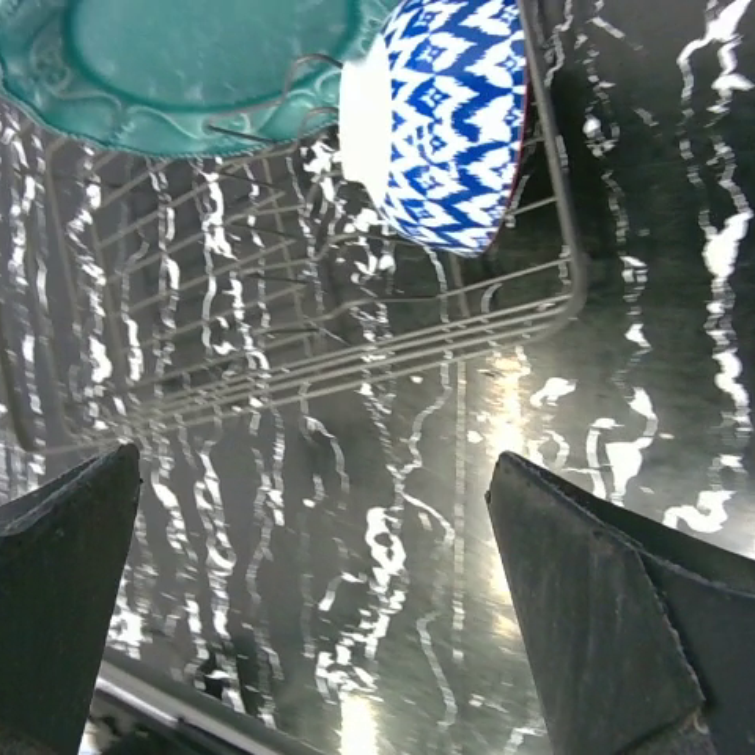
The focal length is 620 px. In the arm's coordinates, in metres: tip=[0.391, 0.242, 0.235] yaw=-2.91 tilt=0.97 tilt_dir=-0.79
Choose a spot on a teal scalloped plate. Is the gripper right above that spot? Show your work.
Teal scalloped plate: at (118, 74)
Where the gripper would land: (570, 388)
Gap right in the picture ≈ -0.180 m
Gap up in the picture ≈ 0.161 m
Picture right, in the arm's axes = (cos(yaw), sin(yaw)) = (cos(-2.91), sin(-2.91)) = (-0.973, -0.230)
Picture up, in the arm's axes = (-sin(yaw), cos(yaw)) = (0.230, -0.973)
Move = gap right · picture right + gap up · picture up = -0.180 · (-0.973, -0.230) + 0.161 · (0.230, -0.973) = (0.212, -0.115) m
New position = tip + move = (0.391, 0.242) + (0.212, -0.115) = (0.603, 0.127) m
Distance to move = √(0.212² + (-0.115)²) = 0.241 m
Lined up (within 0.02 m)? 0.241 ≥ 0.02, so no
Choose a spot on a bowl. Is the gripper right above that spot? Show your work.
Bowl: at (433, 101)
Where the gripper would land: (570, 388)
Gap right in the picture ≈ -0.013 m
Gap up in the picture ≈ 0.113 m
Picture right, in the arm's axes = (cos(yaw), sin(yaw)) = (cos(-2.91), sin(-2.91)) = (-0.973, -0.230)
Picture up, in the arm's axes = (-sin(yaw), cos(yaw)) = (0.230, -0.973)
Move = gap right · picture right + gap up · picture up = -0.013 · (-0.973, -0.230) + 0.113 · (0.230, -0.973) = (0.039, -0.107) m
New position = tip + move = (0.391, 0.242) + (0.039, -0.107) = (0.430, 0.135) m
Distance to move = √(0.039² + (-0.107)²) = 0.114 m
Lined up (within 0.02 m)? 0.114 ≥ 0.02, so no
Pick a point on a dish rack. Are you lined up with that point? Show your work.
Dish rack: at (158, 294)
Where the gripper would land: (570, 388)
Gap right in the picture ≈ -0.324 m
Gap up in the picture ≈ 0.062 m
Picture right, in the arm's axes = (cos(yaw), sin(yaw)) = (cos(-2.91), sin(-2.91)) = (-0.973, -0.230)
Picture up, in the arm's axes = (-sin(yaw), cos(yaw)) = (0.230, -0.973)
Move = gap right · picture right + gap up · picture up = -0.324 · (-0.973, -0.230) + 0.062 · (0.230, -0.973) = (0.330, 0.014) m
New position = tip + move = (0.391, 0.242) + (0.330, 0.014) = (0.721, 0.256) m
Distance to move = √(0.330² + 0.014²) = 0.330 m
Lined up (within 0.02 m)? 0.330 ≥ 0.02, so no
